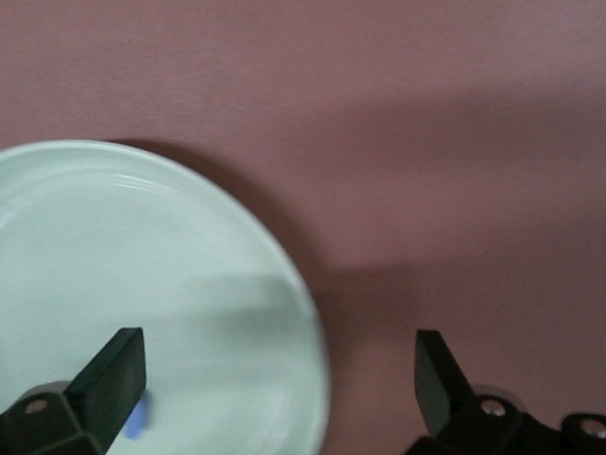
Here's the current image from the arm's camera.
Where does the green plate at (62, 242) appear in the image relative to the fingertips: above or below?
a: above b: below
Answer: a
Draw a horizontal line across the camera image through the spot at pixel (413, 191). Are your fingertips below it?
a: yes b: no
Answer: a
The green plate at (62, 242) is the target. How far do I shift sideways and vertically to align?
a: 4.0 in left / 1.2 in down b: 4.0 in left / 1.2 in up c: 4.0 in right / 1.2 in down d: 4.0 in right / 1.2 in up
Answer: b
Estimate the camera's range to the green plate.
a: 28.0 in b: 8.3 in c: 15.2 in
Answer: b
